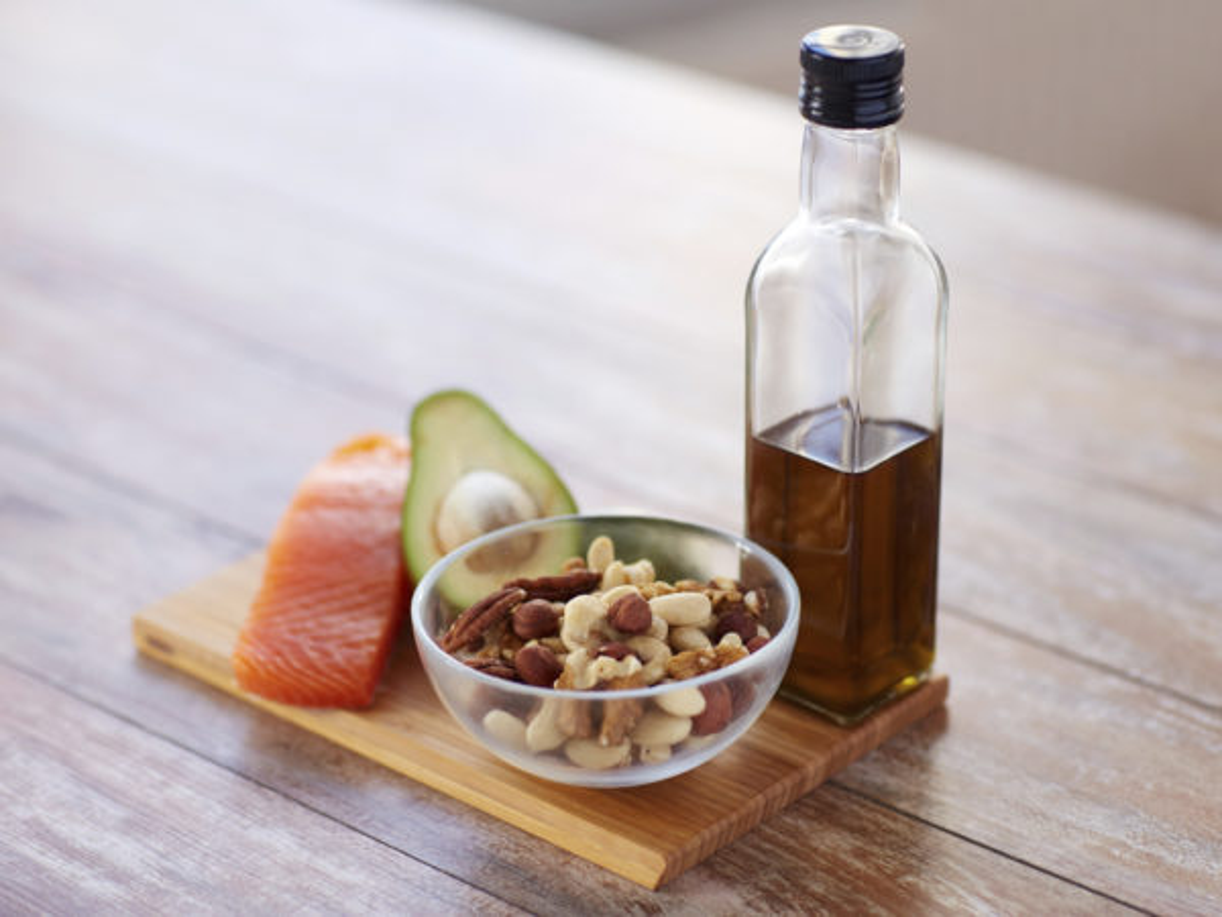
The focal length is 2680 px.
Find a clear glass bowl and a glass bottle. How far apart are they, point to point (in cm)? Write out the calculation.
Clear glass bowl: pixel (526, 704), depth ≈ 78.9 cm
Glass bottle: pixel (850, 388), depth ≈ 83.3 cm
Difference across the image ≈ 13.7 cm
Depth difference = 83.3 − 78.9 = 4.4 cm
Straight-line distance = √(difference across the image² + depth difference²) = √(13.7² + 4.4²) = 14.4 cm
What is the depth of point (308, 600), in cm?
89.2
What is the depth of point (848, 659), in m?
0.849
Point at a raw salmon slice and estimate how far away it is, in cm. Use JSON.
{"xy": [330, 583], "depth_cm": 89.6}
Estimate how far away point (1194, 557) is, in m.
0.980
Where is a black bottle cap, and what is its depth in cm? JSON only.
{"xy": [852, 76], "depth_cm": 77.1}
